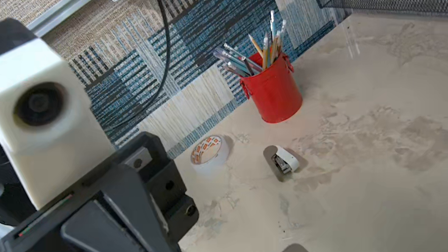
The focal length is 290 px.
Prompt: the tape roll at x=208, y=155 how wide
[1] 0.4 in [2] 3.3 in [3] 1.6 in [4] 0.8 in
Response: [2]

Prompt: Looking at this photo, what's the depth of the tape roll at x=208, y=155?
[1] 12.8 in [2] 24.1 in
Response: [2]

